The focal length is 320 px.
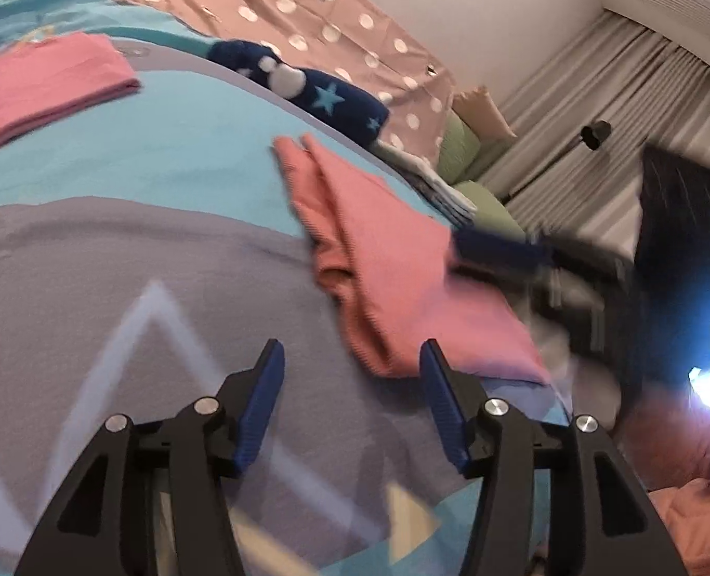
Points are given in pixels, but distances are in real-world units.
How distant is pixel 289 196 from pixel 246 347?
0.445 feet

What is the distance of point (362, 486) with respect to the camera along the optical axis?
112 millimetres

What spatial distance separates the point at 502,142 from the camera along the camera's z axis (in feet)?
5.093

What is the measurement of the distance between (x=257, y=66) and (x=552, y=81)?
72.67 inches

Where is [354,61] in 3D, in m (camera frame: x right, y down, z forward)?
(0.000, -0.829, 0.957)

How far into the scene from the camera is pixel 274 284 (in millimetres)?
158

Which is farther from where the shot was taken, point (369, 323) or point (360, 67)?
point (360, 67)

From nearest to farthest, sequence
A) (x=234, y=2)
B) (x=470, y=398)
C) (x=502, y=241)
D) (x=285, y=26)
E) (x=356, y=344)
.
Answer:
(x=470, y=398) → (x=502, y=241) → (x=356, y=344) → (x=234, y=2) → (x=285, y=26)

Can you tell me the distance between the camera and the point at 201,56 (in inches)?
16.27

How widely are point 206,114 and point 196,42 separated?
38.6 cm

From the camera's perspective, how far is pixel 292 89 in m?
0.454

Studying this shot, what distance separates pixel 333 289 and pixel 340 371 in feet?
0.167

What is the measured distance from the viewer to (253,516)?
80mm

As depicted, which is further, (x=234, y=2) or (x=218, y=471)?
(x=234, y=2)

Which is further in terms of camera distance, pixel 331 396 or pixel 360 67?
pixel 360 67

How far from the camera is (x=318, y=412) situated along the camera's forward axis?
0.125 m

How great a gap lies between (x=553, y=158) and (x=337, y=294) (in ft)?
5.633

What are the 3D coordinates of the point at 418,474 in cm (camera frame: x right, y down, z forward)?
(3.1, 9.2, 13.5)

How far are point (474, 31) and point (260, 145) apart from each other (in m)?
1.623

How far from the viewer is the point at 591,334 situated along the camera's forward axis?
0.312ft

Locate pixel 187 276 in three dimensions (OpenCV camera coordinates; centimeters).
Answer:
(-7.2, -0.4, 12.5)

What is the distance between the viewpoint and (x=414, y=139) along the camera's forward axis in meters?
1.203

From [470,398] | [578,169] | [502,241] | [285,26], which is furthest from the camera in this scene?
[578,169]
